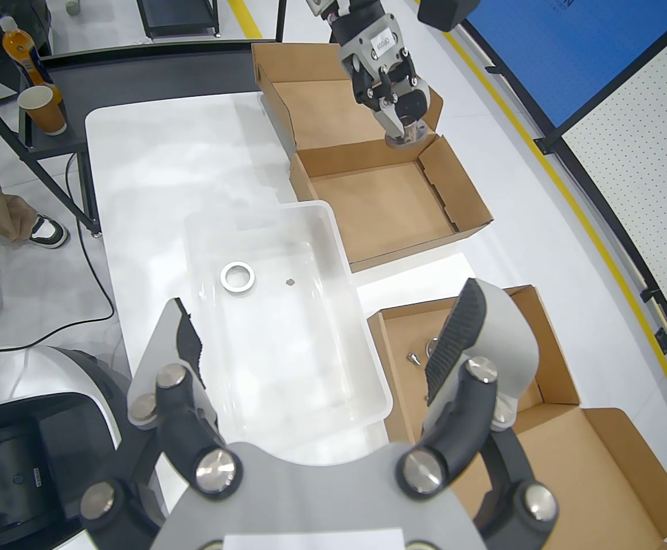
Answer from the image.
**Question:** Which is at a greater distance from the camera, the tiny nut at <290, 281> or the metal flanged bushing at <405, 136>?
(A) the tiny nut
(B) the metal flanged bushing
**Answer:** A

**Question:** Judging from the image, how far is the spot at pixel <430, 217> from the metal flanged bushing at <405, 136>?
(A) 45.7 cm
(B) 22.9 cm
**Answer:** B

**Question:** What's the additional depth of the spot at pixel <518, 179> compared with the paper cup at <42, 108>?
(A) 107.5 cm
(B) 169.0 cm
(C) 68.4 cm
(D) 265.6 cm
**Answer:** A

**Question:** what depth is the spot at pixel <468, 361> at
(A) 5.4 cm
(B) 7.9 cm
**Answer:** B

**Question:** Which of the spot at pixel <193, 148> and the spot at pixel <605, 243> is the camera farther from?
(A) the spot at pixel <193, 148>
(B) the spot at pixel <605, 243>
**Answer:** B

